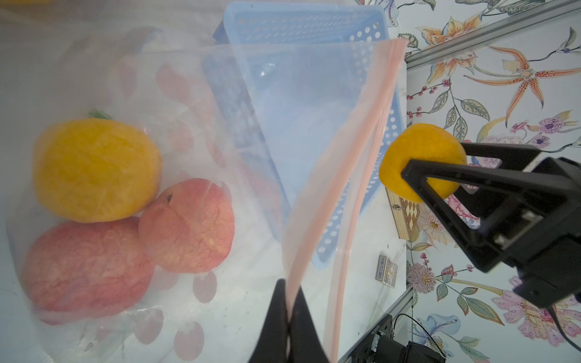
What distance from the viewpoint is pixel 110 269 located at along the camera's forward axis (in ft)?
0.440

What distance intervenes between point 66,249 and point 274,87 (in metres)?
0.251

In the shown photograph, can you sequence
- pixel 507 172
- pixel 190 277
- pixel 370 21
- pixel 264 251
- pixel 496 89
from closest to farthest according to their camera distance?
pixel 507 172, pixel 190 277, pixel 264 251, pixel 370 21, pixel 496 89

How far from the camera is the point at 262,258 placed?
0.887 ft

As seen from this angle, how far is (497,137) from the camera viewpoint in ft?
1.879

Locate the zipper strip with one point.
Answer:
(355,151)

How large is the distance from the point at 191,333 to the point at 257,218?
0.424 ft

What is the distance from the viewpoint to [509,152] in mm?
156

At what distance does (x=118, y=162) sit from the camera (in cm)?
11.7

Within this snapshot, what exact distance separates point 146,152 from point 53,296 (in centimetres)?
9.7

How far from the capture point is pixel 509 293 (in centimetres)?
54.7

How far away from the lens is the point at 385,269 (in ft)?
1.665

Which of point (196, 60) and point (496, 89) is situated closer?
point (196, 60)

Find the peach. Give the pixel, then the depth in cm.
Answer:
(421,151), 14.8 cm

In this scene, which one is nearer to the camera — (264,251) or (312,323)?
(312,323)

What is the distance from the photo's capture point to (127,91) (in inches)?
6.89

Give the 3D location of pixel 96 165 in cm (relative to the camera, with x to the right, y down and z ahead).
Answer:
(-10.5, -0.6, 11.2)

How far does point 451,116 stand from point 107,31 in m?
0.827

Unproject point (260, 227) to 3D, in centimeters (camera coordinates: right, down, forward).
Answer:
(-3.6, 6.2, 26.8)
